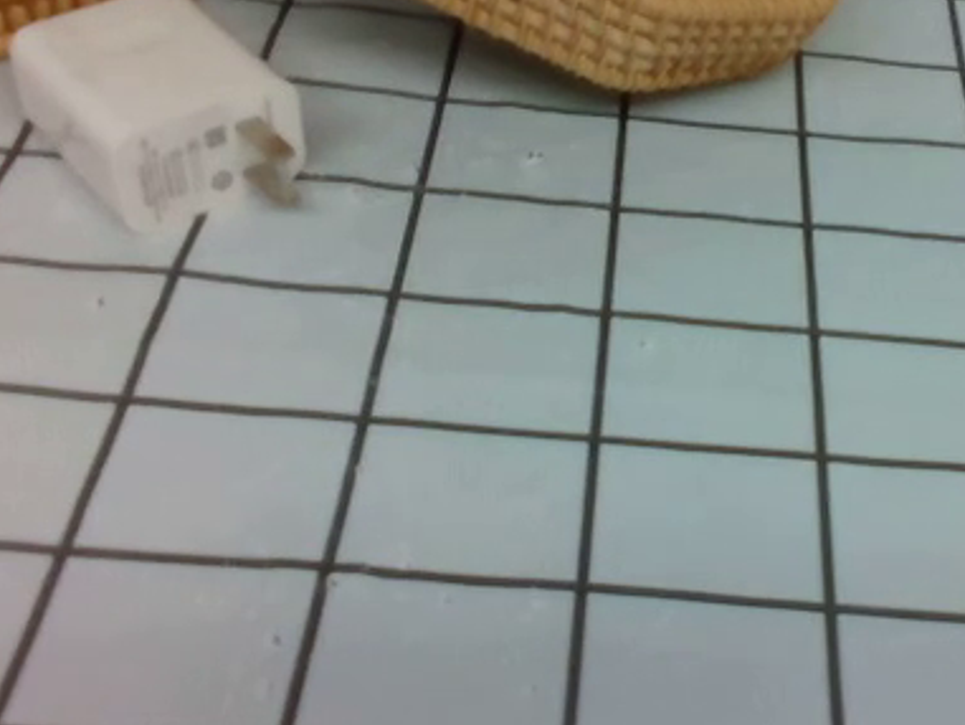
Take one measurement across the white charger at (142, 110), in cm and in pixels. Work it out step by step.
Physical size ~ 6.1 cm
Endpoints: (41, 129), (288, 83)
Size in pixels = sqrt((288 - 41)**2 + (129 - 83)**2) = 251 px
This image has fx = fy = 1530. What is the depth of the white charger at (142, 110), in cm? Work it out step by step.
Depth = focal length * physical size / size in pixels = 1530 * 6.1 / 251 = 37.2 cm
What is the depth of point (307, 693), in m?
0.27
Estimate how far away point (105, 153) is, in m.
0.34
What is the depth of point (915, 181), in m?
0.40
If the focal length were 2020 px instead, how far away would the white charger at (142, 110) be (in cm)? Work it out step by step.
Depth = focal length * physical size / size in pixels = 2020 * 6.1 / 251 = 49.1 cm
